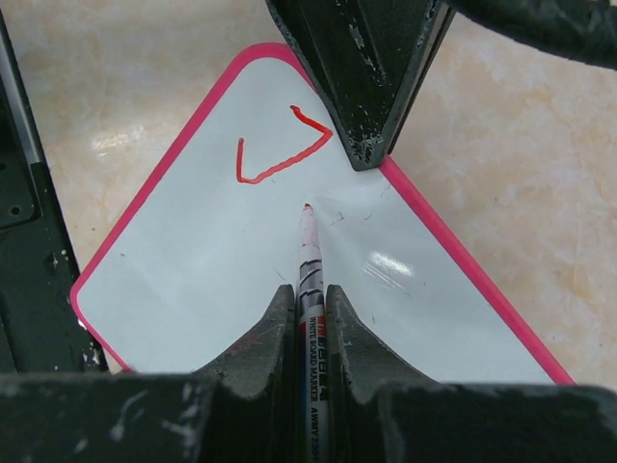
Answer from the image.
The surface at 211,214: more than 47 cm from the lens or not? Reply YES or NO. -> NO
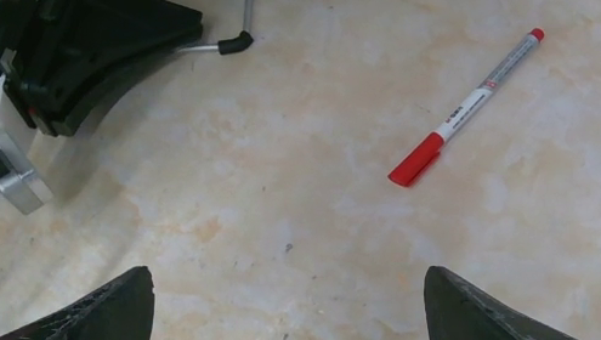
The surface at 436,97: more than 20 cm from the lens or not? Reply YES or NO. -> YES
